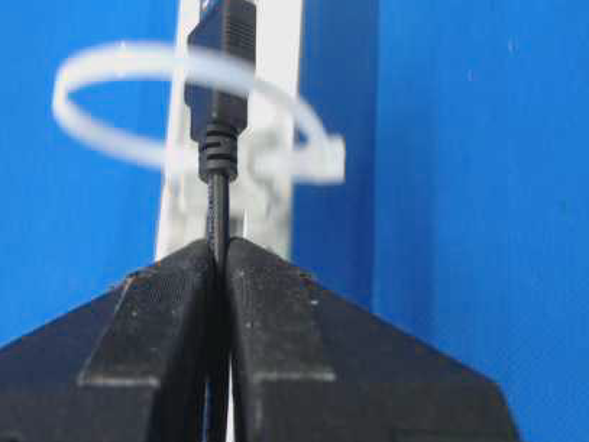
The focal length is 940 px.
Operator: Say the depth of the dark plug @ (x=223, y=18). (in centimeters) A rough figure will do. Digits only.
Robot: 17
Operator: Is the surface at (x=541, y=206) further back in the scene than the surface at (x=252, y=45)?
Robot: Yes
Operator: What's the depth of the surface at (x=87, y=93) in this frame (centimeters)? A rough figure will do. Digits only.
Robot: 24
Operator: Estimate how far from the lens the surface at (x=433, y=189) is. (in centimeters) A rough figure will do. Digits only.
Robot: 24
